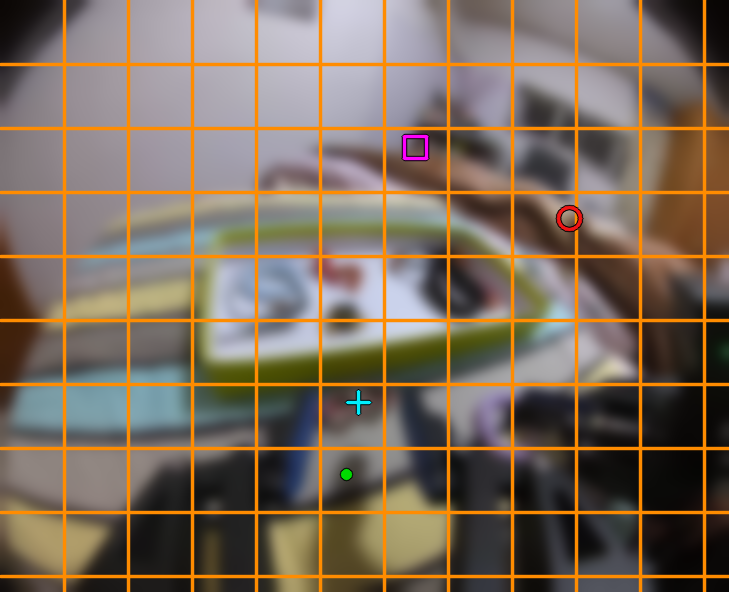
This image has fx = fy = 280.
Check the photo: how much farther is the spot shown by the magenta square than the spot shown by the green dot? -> 203.7 cm
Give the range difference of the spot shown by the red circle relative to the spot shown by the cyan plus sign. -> 45.9 cm
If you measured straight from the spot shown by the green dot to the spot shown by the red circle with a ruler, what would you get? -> 86.7 cm
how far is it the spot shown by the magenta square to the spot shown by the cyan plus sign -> 260.9 cm
